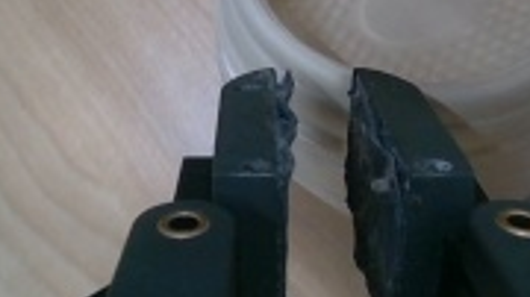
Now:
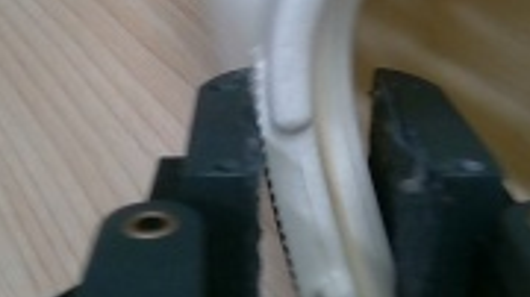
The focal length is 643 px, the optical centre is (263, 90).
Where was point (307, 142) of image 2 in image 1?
moved
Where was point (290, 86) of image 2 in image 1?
moved
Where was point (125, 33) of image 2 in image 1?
out of view
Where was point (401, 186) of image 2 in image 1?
on the gripper
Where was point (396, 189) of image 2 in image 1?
on the gripper
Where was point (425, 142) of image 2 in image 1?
on the gripper
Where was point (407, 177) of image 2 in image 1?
on the gripper
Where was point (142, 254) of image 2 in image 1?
on the gripper
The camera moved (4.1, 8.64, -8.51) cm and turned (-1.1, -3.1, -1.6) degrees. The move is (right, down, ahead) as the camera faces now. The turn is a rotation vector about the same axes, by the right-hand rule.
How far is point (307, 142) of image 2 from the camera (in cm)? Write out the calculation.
In image 1: it moved, so can't triangulate
Estimated depth ≈ 9.0 cm
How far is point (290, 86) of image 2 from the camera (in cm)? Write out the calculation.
In image 1: it moved, so can't triangulate
Estimated depth ≈ 9.0 cm
